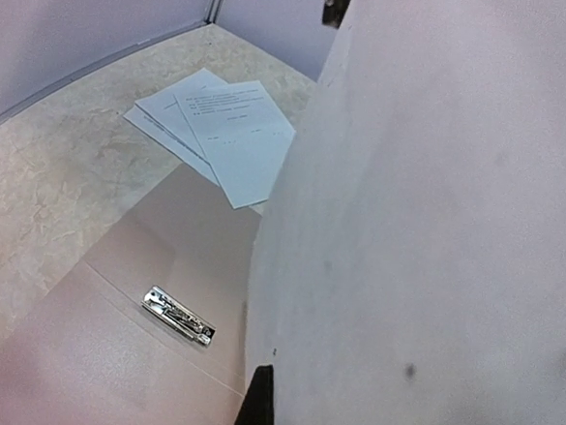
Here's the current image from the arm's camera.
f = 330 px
Q1. Give me the depth of the surface at 124,352. [mm]
A1. Maybe 341 mm.

Q2. How far are the surface at 28,403 and the surface at 124,352 from each other? [mm]
A2. ~142 mm

Q3. I want to know how far the surface at 214,351 is from the camera. [mm]
A3. Maybe 386 mm.

Q4. Has the surface at 28,403 got more than 200 mm of space between it and the camera?
A4. yes

Q5. I want the one farther from the camera, the surface at 156,367 or the surface at 155,2.
A5. The surface at 155,2, it's more distant.

